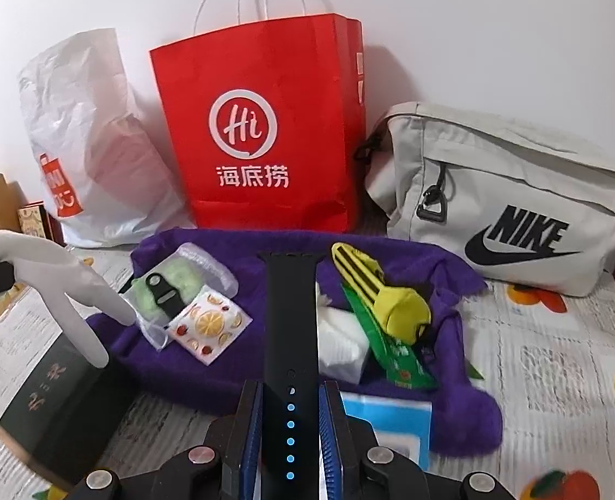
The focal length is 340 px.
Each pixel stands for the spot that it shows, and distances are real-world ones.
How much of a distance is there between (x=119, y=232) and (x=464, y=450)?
48.1 centimetres

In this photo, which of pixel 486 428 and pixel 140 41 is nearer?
pixel 486 428

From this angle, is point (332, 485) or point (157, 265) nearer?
point (332, 485)

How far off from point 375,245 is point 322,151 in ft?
0.383

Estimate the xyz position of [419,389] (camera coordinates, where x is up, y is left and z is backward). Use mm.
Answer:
(-98, -83, -218)

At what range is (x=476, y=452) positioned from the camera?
19.2 cm

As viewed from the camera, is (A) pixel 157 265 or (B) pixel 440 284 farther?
(A) pixel 157 265

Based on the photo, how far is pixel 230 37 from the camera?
0.993 ft

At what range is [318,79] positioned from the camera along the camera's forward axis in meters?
0.309

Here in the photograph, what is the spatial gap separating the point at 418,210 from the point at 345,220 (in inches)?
3.53

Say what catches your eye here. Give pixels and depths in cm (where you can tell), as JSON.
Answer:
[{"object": "clear pouch", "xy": [170, 289]}, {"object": "fruit-print sachet", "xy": [211, 327], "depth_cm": 29.8}, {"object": "blue box", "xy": [388, 426], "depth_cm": 16.5}, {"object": "green wrapper", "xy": [393, 355], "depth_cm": 23.7}, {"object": "table", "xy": [573, 387], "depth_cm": 22.2}, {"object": "black watch strap", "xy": [291, 349], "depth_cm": 12.3}]

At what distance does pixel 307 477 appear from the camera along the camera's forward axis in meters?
0.094

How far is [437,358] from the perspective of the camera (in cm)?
24.6

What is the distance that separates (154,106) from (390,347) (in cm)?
51.0

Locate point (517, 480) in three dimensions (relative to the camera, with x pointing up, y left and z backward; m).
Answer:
(-0.159, -0.160, -0.167)

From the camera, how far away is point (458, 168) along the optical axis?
31.5 cm

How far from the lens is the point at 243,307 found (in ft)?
1.088

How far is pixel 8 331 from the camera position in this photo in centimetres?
32.6
